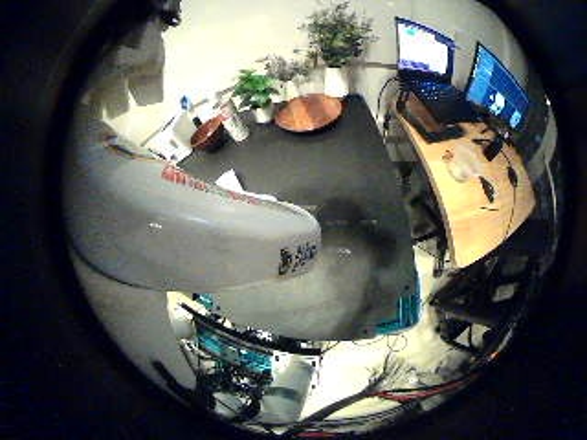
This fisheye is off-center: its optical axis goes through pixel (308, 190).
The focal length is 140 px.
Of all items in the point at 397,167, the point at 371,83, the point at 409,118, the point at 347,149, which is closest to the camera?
the point at 347,149

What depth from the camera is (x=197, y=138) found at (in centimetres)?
51.1

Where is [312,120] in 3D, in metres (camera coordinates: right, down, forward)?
(0.003, -0.237, 0.461)

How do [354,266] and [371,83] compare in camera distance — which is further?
[371,83]

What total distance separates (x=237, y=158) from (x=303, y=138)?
0.857 feet

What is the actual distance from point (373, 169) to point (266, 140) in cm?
39.3

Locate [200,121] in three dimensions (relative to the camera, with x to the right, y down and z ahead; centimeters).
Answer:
(-55.2, -32.2, 52.2)

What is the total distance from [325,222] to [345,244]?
70 mm

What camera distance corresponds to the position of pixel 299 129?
0.444 metres

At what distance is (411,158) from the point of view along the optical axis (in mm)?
1012

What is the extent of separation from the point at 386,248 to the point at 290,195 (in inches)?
10.78

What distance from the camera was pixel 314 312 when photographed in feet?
0.748

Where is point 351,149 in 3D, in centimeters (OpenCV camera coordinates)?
(12.5, -11.8, 42.0)

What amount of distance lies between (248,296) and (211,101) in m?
0.739

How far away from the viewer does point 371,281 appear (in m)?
0.244

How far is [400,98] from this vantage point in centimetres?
45.1

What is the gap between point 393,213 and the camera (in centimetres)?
30.6

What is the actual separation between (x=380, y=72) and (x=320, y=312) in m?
0.935

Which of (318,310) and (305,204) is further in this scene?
(305,204)

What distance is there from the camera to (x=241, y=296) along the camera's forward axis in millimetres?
257

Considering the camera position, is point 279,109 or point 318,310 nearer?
point 318,310

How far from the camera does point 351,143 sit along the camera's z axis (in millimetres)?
432

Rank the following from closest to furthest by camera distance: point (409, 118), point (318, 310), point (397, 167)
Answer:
point (318, 310) < point (409, 118) < point (397, 167)
